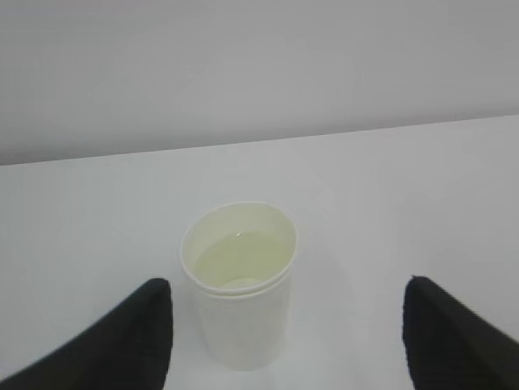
How far laterally do the gripper fingers have to travel to be aligned with the white paper cup at 241,319? Give it in centimetres. Just the number. Positive means right. -> -2.4
If we only count the gripper's forward direction, how far is the white paper cup at 241,319 from the fingertips? Give it in centimetres. Just the number. -> 9.3
